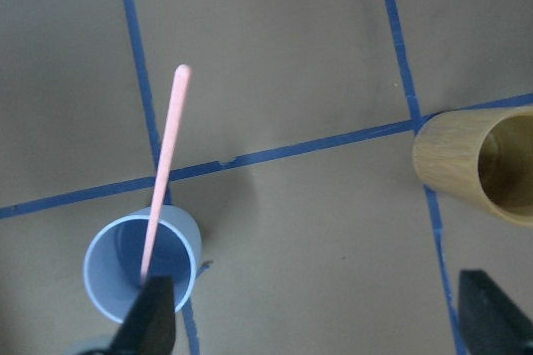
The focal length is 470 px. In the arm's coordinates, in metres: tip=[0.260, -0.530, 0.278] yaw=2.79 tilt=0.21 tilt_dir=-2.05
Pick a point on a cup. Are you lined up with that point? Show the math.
Cup: pixel (114, 253)
Spot straight below the gripper: (286, 203)
Offset right in the picture ≈ -0.140 m
Offset up in the picture ≈ -0.030 m
Picture right, in the arm's axes = (cos(yaw), sin(yaw)) = (cos(2.79), sin(2.79)) = (-0.939, 0.344)
Picture up, in the arm's axes = (-sin(yaw), cos(yaw)) = (-0.344, -0.939)
Move = offset right × picture right + offset up × picture up = -0.140 × (-0.939, 0.344) + (-0.030) × (-0.344, -0.939) = (0.142, -0.020) m
New position = tip + move = (0.260, -0.530) + (0.142, -0.020) = (0.402, -0.550) m
Distance to move = √(0.142² + (-0.020)²) = 0.143 m
Lined up (within 0.02 m)? 0.143 ≥ 0.02, so no
